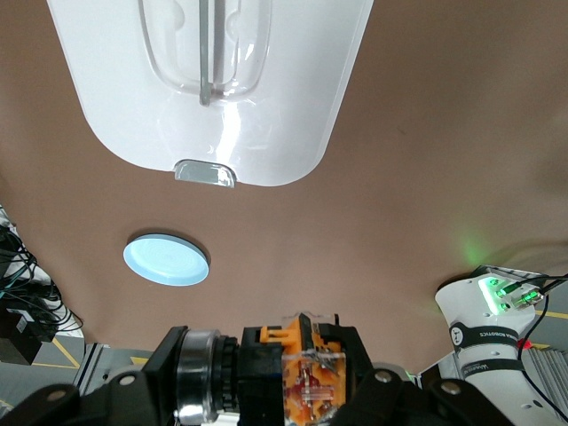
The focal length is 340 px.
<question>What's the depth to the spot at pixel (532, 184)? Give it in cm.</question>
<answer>55.3 centimeters</answer>
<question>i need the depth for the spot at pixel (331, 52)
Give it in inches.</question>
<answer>10.7 inches</answer>
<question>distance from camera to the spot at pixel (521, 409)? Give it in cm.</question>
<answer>58.0 centimeters</answer>
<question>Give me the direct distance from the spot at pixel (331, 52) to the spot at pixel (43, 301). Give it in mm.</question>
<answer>1052 millimeters</answer>
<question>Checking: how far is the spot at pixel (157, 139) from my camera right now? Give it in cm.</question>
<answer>34.0 centimeters</answer>
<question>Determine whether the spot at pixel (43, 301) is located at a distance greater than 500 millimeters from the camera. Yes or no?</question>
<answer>yes</answer>
